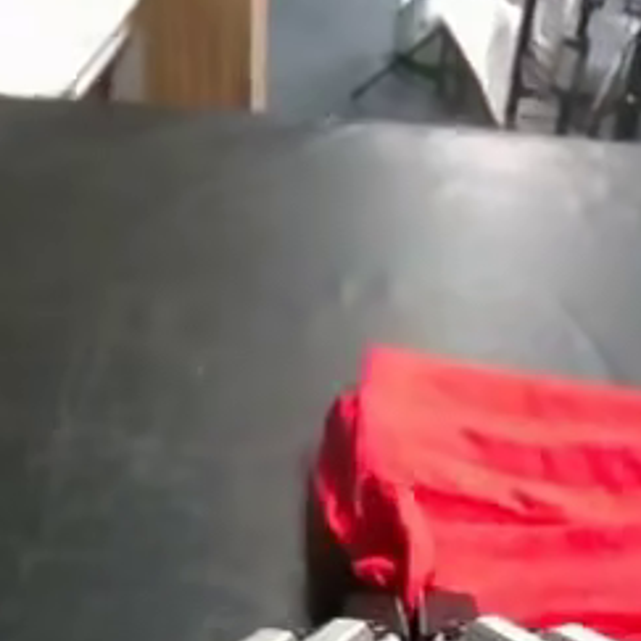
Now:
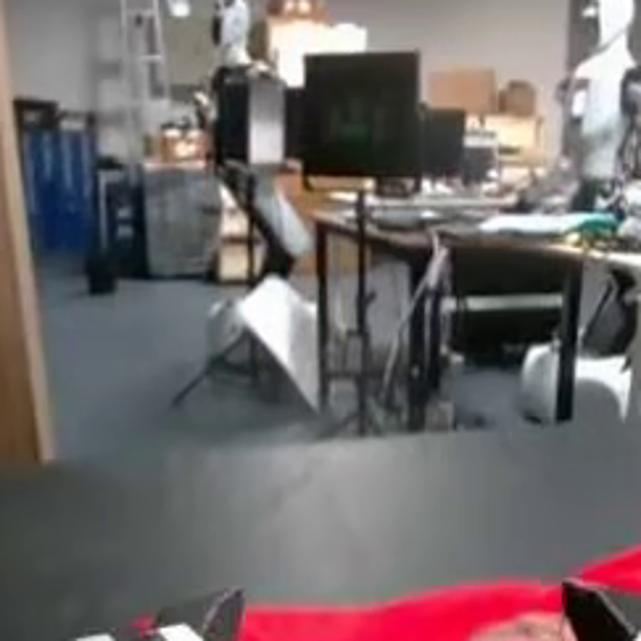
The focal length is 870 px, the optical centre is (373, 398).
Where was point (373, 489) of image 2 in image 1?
out of view
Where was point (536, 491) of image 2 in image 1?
out of view
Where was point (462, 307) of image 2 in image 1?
out of view
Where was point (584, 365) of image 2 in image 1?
out of view
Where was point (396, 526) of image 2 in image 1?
out of view
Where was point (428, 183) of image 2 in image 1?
out of view
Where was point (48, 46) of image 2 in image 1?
out of view
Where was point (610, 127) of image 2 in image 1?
out of view
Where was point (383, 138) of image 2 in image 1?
out of view
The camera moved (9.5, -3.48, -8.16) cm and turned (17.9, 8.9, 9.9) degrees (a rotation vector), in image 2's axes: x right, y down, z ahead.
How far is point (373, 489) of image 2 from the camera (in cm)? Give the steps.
Same point in image 1: out of view, so can't triangulate
Depth by eye: about 62.1 cm
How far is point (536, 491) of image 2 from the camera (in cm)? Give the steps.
Same point in image 1: out of view, so can't triangulate
Depth by eye: about 62.0 cm
